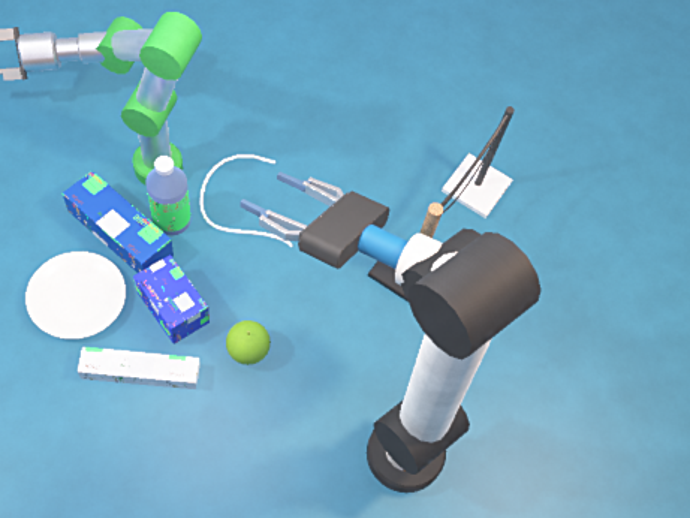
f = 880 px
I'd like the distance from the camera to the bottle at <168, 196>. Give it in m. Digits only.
1.48
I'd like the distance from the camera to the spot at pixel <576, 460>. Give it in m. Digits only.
1.47
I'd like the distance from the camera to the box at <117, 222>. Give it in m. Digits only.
1.52
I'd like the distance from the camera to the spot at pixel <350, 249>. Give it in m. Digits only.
1.21
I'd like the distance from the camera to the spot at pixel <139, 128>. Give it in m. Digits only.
1.49
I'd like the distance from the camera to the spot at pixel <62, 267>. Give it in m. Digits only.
1.53
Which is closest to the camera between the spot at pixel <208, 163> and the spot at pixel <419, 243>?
spot at pixel <419, 243>
